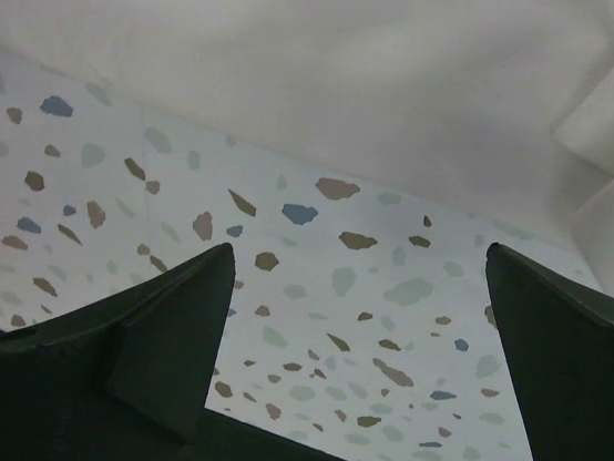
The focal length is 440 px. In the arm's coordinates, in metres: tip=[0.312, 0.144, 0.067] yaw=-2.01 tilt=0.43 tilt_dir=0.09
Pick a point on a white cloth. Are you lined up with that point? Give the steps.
White cloth: pixel (415, 61)
Spot straight below the gripper: (388, 182)
Error right in the picture ≈ 0.010 m
Error up in the picture ≈ 0.054 m
Picture right, in the arm's axes = (cos(yaw), sin(yaw)) = (cos(-2.01), sin(-2.01)) = (-0.425, -0.905)
Picture up, in the arm's axes = (-sin(yaw), cos(yaw)) = (0.905, -0.425)
Move = error right · picture right + error up · picture up = 0.010 · (-0.425, -0.905) + 0.054 · (0.905, -0.425) = (0.045, -0.032) m
New position = tip + move = (0.312, 0.144) + (0.045, -0.032) = (0.357, 0.112) m
Distance to move = √(0.045² + (-0.032)²) = 0.055 m
Lined up (within 0.02 m)? 0.055 ≥ 0.02, so no
